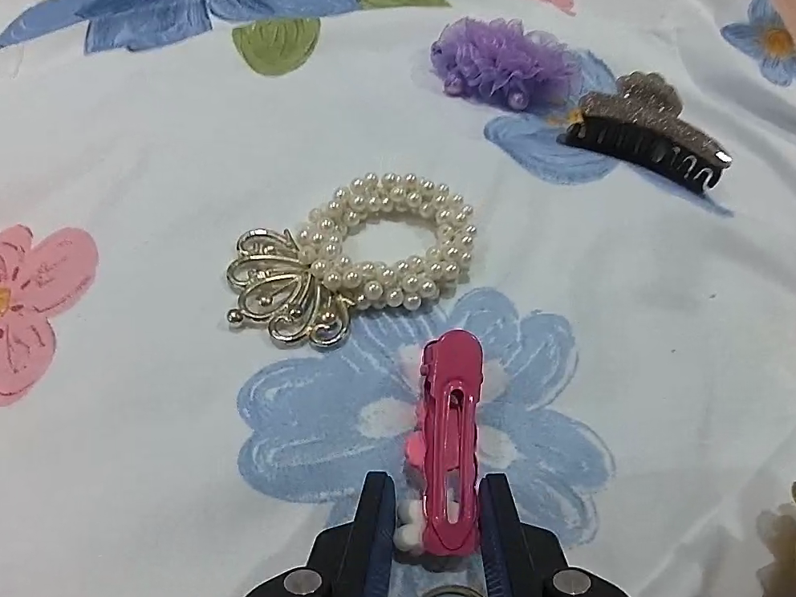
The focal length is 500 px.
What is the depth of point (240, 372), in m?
0.14
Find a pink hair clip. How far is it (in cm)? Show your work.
Pixel: (441, 449)
Edge pixels: (437, 554), (442, 335)
Apparent size = √((442 − 437)² + (554 − 335)²) = 219 px
Actual size ≈ 5.7 cm
Depth = focal length × actual size / apparent size = 500 × 5.7 / 219 = 13.0 cm
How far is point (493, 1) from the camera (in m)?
0.32
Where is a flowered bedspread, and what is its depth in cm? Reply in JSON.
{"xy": [111, 58], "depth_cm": 18.9}
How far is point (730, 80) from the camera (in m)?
0.38
